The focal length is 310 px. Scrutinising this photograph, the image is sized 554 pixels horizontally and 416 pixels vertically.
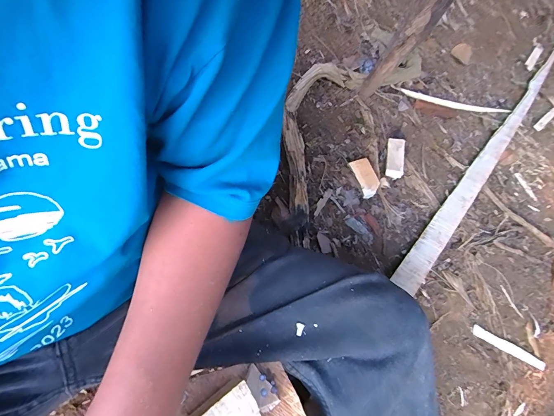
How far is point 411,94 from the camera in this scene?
34.23 inches

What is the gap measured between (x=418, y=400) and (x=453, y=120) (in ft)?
2.769

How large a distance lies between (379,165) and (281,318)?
530 millimetres

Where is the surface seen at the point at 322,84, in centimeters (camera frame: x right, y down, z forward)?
(11.2, -30.1, 76.4)

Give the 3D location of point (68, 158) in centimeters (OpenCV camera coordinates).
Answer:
(-11.4, -2.7, 17.1)

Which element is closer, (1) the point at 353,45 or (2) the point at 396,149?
(2) the point at 396,149

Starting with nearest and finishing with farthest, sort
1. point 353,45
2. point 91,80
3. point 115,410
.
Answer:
point 91,80
point 115,410
point 353,45

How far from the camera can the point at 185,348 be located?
22.8cm

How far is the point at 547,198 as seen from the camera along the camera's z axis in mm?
920

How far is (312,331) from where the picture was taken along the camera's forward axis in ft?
1.153

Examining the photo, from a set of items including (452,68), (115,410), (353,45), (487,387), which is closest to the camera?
(115,410)

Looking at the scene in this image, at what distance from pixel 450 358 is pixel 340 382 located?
393 millimetres

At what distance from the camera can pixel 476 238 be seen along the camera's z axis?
28.93 inches

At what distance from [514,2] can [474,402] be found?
1.801 metres

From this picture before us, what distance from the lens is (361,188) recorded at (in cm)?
69.1

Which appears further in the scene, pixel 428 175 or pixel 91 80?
pixel 428 175

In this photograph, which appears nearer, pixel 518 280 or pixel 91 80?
pixel 91 80

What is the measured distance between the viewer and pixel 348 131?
2.475 ft

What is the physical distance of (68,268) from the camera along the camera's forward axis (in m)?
0.200

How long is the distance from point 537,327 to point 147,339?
84.8 cm

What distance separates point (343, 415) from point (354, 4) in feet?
3.200

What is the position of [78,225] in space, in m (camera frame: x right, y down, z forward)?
(-0.123, 0.011, 0.195)

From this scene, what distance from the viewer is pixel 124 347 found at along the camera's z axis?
0.219 m
